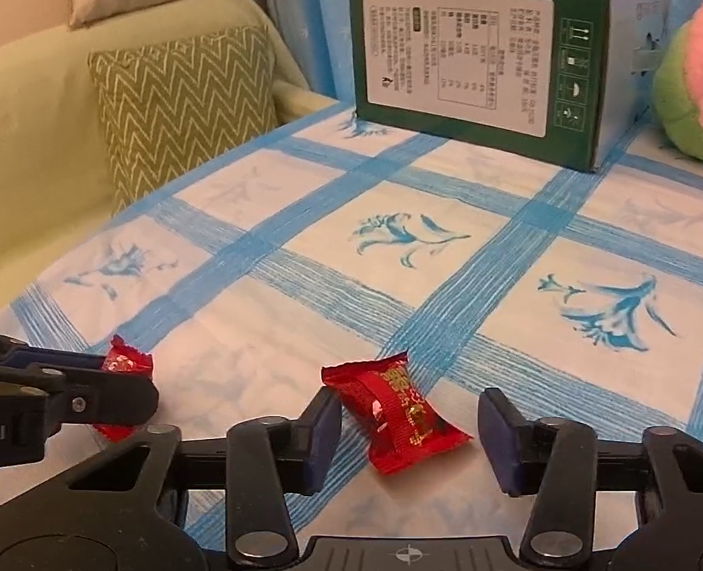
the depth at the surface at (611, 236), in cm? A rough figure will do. 24 cm
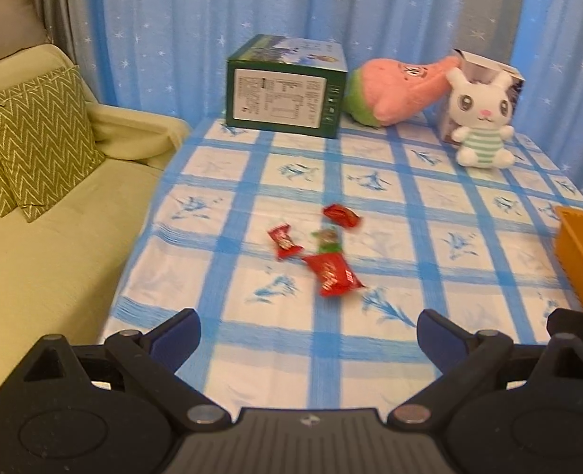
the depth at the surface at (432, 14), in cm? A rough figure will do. 71 cm
